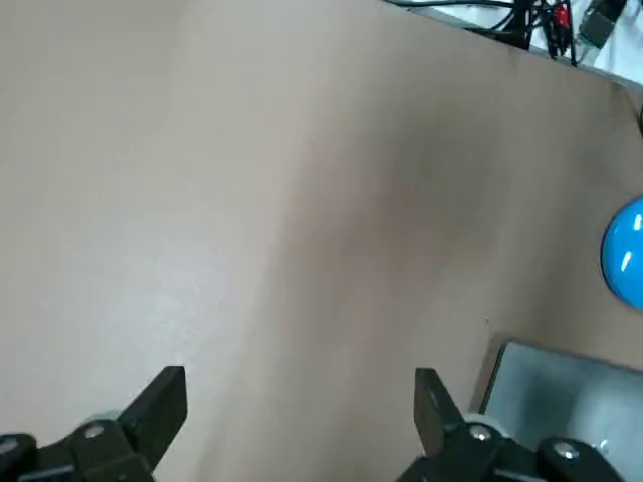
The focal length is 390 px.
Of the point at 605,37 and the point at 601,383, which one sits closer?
the point at 605,37

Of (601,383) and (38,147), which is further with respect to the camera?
(601,383)

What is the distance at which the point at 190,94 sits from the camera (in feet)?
1.300

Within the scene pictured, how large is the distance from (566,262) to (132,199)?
1.599ft

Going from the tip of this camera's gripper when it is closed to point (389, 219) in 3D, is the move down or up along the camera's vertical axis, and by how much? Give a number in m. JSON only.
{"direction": "up", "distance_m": 0.080}

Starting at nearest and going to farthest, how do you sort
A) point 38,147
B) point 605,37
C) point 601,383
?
1. point 38,147
2. point 605,37
3. point 601,383

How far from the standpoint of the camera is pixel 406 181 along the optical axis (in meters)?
0.425

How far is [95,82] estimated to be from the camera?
387mm

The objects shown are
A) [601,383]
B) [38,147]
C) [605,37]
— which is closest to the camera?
[38,147]

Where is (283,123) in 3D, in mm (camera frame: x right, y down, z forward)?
(-41, -129, 407)

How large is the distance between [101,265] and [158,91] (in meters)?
0.188

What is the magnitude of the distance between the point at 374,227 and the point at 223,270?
168 millimetres

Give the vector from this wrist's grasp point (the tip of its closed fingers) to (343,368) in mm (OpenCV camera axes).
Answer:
(30, 85, 280)

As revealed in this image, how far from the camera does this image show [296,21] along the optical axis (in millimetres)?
400

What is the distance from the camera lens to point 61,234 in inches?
15.60

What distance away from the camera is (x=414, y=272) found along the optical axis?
0.435 m

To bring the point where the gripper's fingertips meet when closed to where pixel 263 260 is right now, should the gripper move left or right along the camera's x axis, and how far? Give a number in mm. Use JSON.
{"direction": "left", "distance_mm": 55}

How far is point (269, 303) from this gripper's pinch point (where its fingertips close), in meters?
0.271

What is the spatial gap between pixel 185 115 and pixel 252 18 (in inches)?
4.77

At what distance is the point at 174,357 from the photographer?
417 millimetres

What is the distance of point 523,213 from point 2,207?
55.3cm

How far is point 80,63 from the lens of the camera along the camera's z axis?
15.13 inches

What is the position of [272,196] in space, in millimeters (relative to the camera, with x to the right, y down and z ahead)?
(-53, -53, 413)

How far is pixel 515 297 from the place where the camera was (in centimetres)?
44.9

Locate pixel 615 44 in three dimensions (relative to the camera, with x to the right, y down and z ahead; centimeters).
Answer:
(32.7, -22.6, 43.4)

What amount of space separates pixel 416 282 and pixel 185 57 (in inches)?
13.37
